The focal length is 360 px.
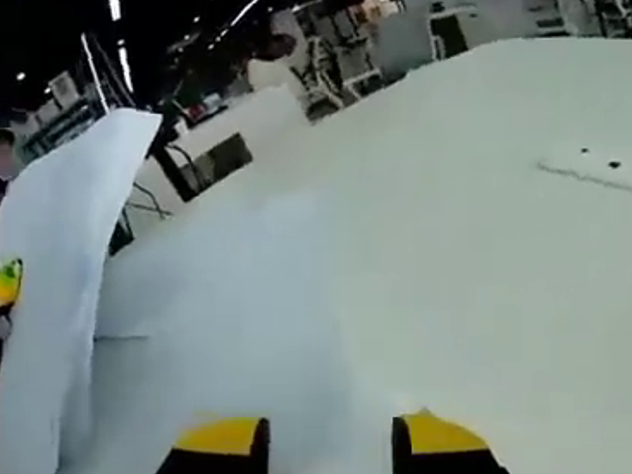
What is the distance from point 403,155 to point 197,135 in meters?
1.688

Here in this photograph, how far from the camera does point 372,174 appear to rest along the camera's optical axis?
35.3cm

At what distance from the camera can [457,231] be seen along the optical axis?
0.730 feet

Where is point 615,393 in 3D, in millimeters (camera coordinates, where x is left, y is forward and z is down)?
(-116, 95, 59)

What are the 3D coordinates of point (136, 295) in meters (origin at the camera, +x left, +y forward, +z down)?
(0.197, 0.360, 0.062)

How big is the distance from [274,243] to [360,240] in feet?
0.288

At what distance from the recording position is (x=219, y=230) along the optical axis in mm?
405

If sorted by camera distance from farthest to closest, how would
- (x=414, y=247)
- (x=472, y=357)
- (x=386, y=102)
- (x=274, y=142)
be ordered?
(x=274, y=142), (x=386, y=102), (x=414, y=247), (x=472, y=357)

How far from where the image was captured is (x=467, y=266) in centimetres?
19.4

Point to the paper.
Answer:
(54, 321)

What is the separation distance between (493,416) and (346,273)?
138mm

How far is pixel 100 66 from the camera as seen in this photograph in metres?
0.639

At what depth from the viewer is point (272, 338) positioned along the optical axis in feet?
0.702

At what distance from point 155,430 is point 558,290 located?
0.787 feet

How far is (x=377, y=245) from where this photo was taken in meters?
0.249

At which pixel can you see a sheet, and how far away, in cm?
(226, 355), 21.8 cm

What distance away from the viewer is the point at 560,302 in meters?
0.143

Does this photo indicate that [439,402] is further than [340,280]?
No

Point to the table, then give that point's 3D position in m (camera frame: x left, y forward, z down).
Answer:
(605, 269), at (-0.148, 0.142, 0.015)

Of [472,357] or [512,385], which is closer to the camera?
[512,385]
